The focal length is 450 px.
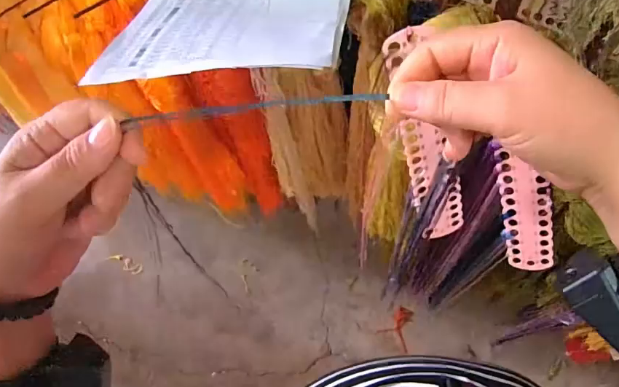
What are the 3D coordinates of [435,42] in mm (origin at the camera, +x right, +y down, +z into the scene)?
(60, -78, 210)

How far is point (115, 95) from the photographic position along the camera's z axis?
2.242ft

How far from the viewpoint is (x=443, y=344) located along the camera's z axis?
4.225ft

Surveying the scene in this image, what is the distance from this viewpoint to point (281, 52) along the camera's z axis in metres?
0.340

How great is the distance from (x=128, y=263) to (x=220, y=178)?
885 mm

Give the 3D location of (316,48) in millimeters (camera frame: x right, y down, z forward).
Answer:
(2, -114, 340)

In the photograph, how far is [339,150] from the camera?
2.565 ft

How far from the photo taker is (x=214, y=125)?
29.33 inches

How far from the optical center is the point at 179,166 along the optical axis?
87.0 centimetres

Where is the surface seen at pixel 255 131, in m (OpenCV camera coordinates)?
(-0.095, -0.108, 0.769)

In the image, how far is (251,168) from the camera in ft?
2.879

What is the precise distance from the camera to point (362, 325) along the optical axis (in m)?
1.323

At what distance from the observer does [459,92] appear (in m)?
0.194
